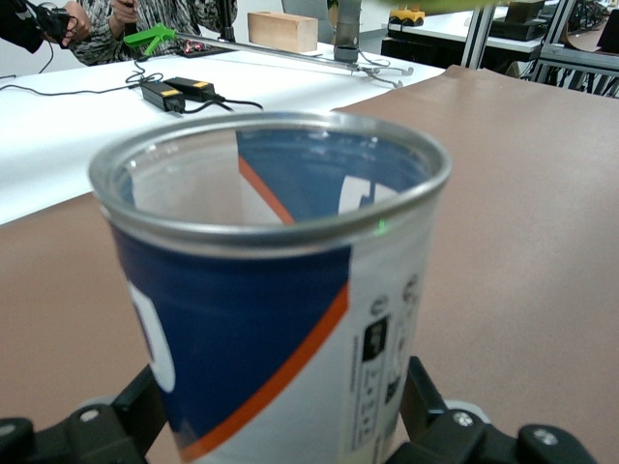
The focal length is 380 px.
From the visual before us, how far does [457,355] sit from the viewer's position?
289mm

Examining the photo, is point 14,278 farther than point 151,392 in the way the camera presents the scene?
Yes

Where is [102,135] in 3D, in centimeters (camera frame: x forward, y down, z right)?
(62.9, -17.0, -35.6)

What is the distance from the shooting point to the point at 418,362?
14.5cm

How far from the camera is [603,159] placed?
1.957ft

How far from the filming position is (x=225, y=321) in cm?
8.9

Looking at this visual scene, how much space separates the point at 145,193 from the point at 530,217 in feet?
1.501

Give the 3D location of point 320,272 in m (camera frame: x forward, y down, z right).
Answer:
(0.087, 0.008, 0.002)

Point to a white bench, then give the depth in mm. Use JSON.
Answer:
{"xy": [117, 125], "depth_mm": 667}

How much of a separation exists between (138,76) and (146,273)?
0.997m

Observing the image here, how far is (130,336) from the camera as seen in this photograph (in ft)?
0.954

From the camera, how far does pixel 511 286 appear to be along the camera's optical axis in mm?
352

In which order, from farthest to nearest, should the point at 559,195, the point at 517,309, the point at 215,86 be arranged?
the point at 215,86 → the point at 559,195 → the point at 517,309

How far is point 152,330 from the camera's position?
101 mm

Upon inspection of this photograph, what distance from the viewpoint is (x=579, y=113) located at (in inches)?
30.78

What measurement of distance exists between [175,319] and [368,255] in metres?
0.050

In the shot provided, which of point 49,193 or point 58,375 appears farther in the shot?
point 49,193

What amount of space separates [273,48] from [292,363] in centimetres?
118.8
